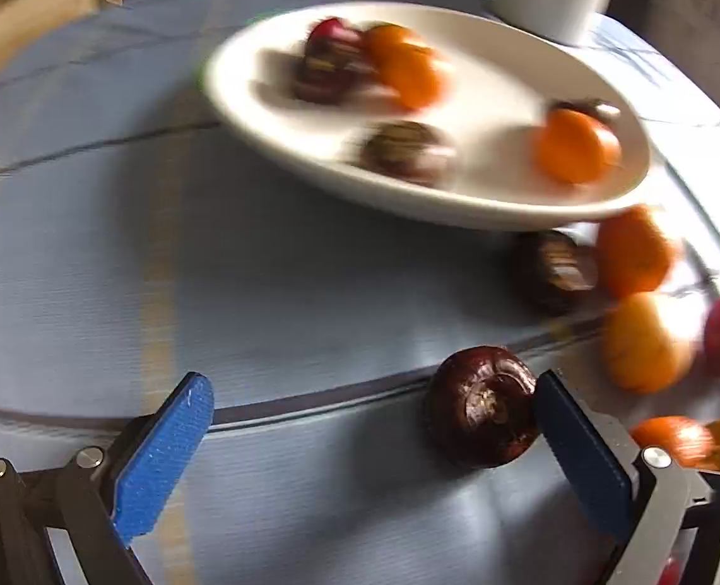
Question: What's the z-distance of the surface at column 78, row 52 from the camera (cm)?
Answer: 27.5 cm

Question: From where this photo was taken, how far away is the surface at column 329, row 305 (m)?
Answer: 0.152 m

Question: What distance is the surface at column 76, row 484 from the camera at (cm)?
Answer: 5.6 cm

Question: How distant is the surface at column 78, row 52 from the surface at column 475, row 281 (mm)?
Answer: 449 mm

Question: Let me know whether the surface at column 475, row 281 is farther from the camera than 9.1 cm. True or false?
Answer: true

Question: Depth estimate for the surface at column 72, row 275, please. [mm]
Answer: 148 mm

